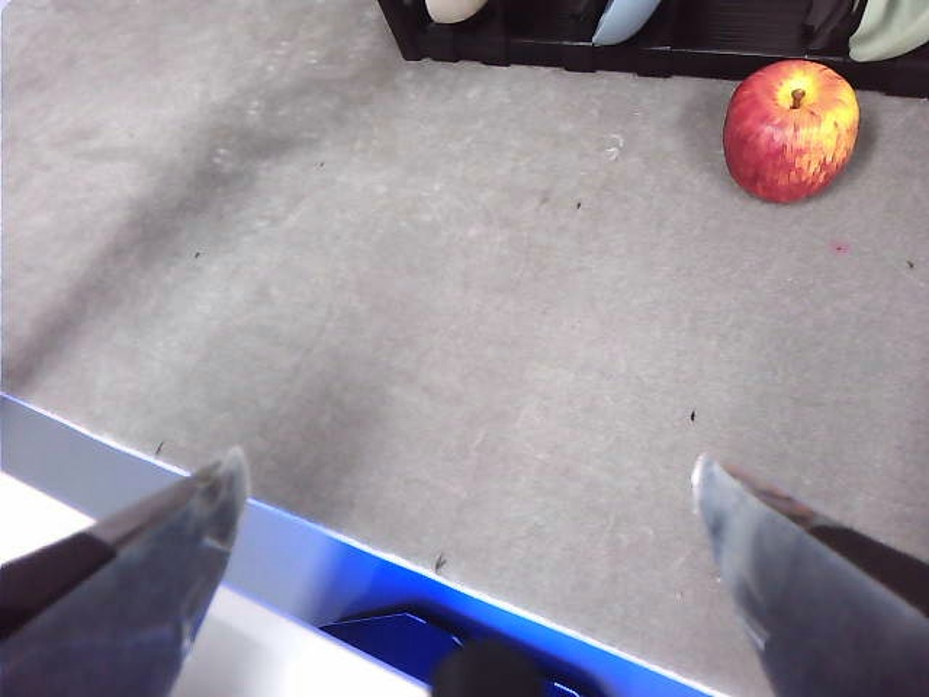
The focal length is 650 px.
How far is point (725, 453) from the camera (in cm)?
34.7
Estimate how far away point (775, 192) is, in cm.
38.1
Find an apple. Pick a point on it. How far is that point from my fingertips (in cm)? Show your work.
Where the fingertips would meet: pixel (475, 472), depth ≈ 13.4 cm
Apple: pixel (793, 129), depth ≈ 34.9 cm
Ahead = object depth − fingertip depth = 34.9 − 13.4 = 21.5 cm
Right of the fingertips ≈ 16.8 cm
Down from the fingertips ≈ -14.1 cm
Total distance = √(ahead² + right² + down²) = √(21.5² + 16.8² + (-14.1)²) = 30.7 cm
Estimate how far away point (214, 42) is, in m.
0.63
